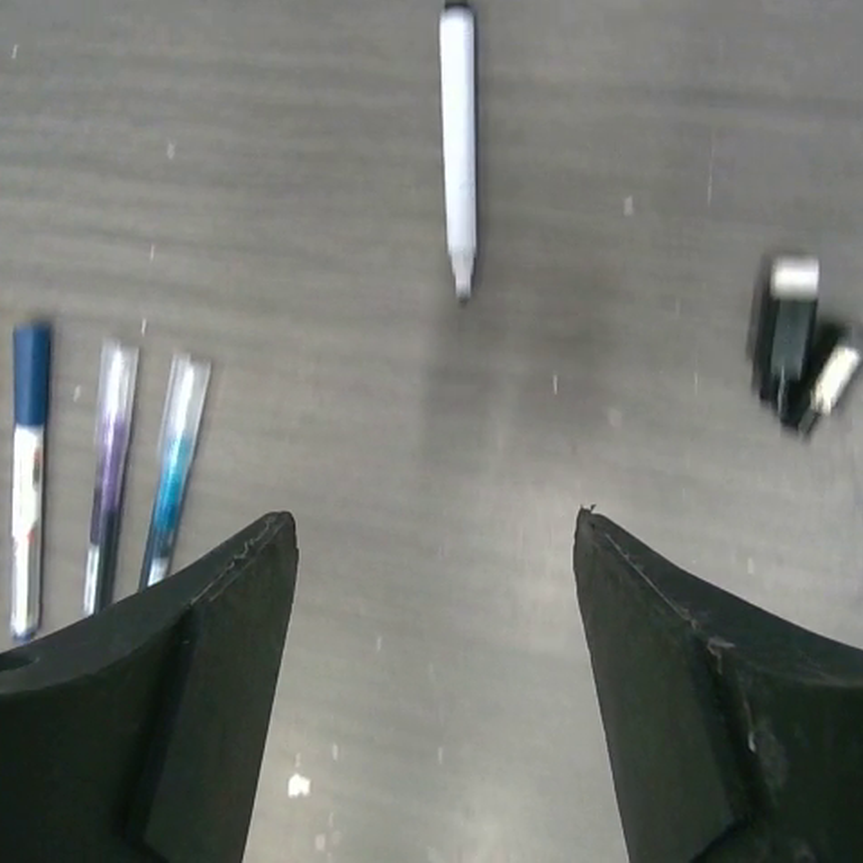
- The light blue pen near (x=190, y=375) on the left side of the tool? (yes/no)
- yes
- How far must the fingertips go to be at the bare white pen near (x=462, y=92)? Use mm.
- That's about 133 mm.
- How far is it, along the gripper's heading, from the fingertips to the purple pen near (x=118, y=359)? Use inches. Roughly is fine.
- Something like 4 in.
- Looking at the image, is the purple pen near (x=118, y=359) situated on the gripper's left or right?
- Left!
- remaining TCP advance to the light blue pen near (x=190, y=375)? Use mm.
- Estimated 100 mm.
